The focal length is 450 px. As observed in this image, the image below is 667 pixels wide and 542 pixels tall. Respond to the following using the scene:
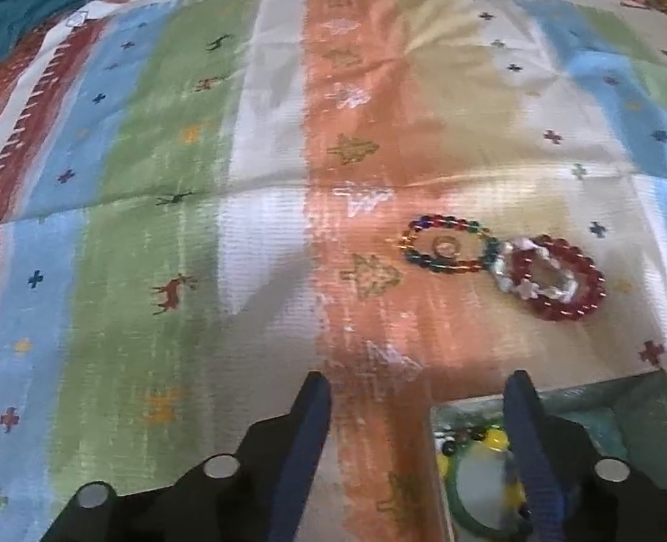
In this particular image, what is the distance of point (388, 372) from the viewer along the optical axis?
26.8cm

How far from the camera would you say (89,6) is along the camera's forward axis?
54.2cm

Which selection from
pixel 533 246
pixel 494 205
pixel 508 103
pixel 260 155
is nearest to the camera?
pixel 533 246

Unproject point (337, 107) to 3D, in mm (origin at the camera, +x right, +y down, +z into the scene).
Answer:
(0, -150, 397)

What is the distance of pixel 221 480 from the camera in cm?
7.8

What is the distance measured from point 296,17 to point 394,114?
0.21 metres

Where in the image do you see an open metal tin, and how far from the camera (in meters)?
(636, 406), 0.214 meters

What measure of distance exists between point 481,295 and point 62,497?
314mm

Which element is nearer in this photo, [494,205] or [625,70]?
[494,205]

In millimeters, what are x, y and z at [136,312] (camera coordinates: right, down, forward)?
(-137, 28, 291)

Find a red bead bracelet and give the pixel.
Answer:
(592, 282)

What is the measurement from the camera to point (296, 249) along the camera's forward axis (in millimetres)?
315

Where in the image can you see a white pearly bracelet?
[511, 277]

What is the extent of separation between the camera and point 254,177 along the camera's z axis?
351 mm

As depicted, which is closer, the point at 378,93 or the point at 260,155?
the point at 260,155

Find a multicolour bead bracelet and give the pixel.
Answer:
(412, 248)

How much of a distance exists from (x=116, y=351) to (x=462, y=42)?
468 mm

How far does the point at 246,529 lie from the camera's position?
0.07 meters

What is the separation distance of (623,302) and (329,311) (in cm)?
21.7

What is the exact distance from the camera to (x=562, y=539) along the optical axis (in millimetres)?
60

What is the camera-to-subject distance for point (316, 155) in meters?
0.37
